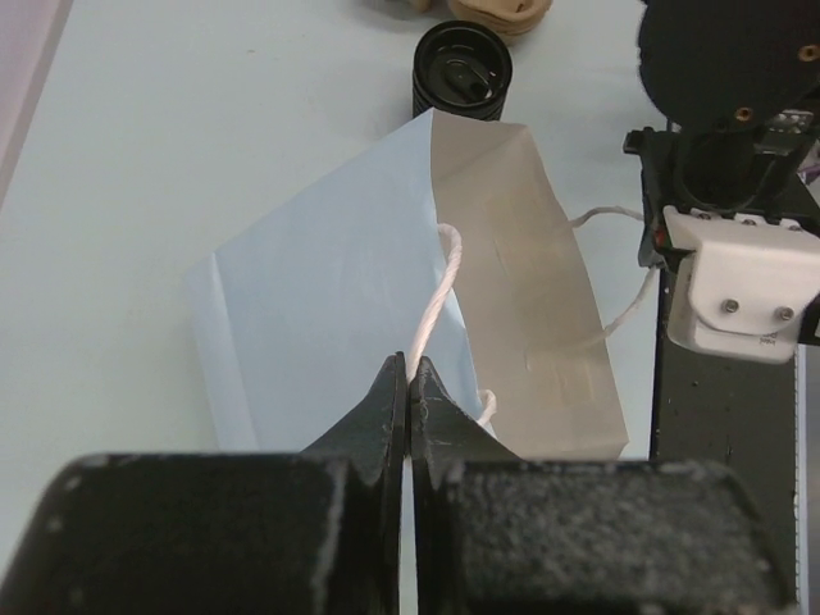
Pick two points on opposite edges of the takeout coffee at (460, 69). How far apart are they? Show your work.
Actual size ≈ 9.2 cm
Edges: (413, 66), (511, 73)
Size in the image = √((511 − 413)² + (73 − 66)²) = 98 px
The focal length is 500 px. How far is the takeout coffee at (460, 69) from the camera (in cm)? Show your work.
Distance = focal length × actual size / size in the image = 500 × 9.2 / 98 = 46.9 cm
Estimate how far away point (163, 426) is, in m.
0.48
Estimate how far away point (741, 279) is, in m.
0.19
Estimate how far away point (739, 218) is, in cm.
22.2
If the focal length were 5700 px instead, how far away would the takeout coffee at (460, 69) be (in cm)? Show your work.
Distance = focal length × actual size / size in the image = 5700 × 9.2 / 98 = 535.1 cm
